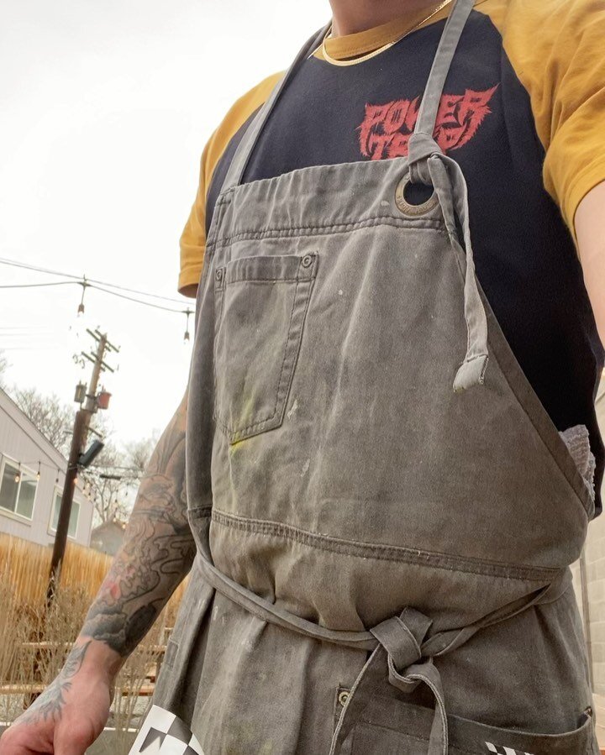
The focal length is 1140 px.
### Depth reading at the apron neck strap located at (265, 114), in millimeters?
It's about 1088 mm away.

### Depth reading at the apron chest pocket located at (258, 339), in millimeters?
It's about 985 mm away.

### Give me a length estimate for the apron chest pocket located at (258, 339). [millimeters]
It comes to about 163 mm.

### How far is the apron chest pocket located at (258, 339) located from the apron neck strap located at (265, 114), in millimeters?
The distance is about 242 mm.

